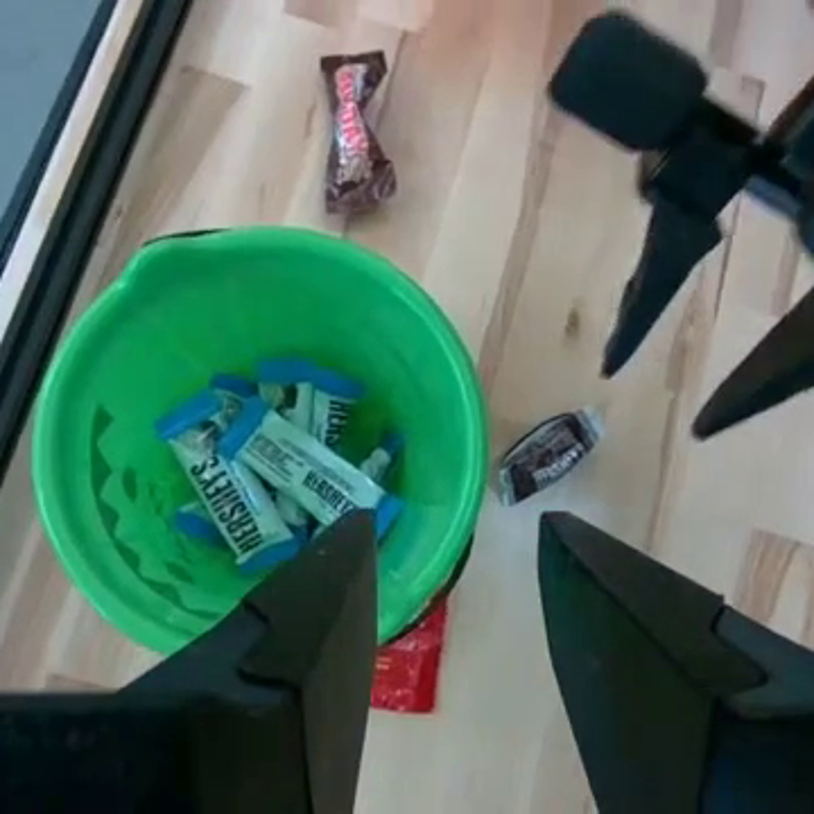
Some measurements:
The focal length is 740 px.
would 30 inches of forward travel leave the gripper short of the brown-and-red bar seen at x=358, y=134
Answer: No
